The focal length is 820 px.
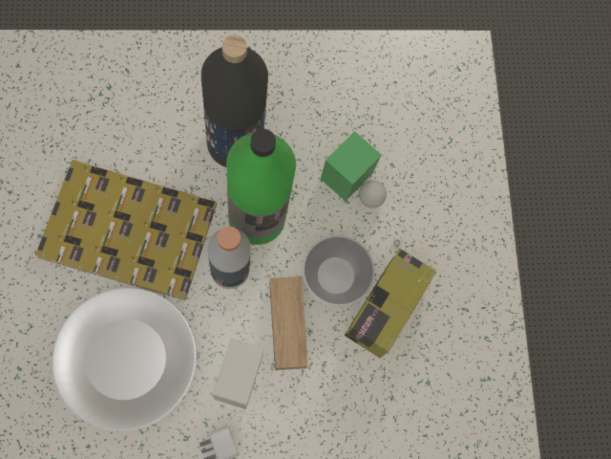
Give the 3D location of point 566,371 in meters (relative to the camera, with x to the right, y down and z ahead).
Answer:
(0.590, 0.320, 1.858)

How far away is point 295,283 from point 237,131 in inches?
9.45

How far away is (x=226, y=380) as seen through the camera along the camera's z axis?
43.35 inches

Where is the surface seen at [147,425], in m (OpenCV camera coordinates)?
(-0.221, 0.272, 1.147)

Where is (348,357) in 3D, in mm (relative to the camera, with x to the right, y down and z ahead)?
(64, 188, 1214)

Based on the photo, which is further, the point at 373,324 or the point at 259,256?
the point at 259,256

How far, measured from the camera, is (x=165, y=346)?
1.192 metres

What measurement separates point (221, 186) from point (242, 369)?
1.003 feet

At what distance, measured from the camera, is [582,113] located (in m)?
2.041

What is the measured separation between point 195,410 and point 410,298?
0.346 meters

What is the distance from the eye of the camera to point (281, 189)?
102.9 cm

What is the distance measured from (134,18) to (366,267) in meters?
1.095

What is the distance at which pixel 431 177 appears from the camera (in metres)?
1.303

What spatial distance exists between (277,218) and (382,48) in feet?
1.287

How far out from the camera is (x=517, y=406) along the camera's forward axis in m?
1.214

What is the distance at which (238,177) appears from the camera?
1.018 meters

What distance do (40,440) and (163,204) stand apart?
37.8cm

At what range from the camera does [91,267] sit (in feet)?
3.949

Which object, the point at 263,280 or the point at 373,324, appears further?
the point at 263,280

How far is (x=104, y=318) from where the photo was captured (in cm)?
119.4
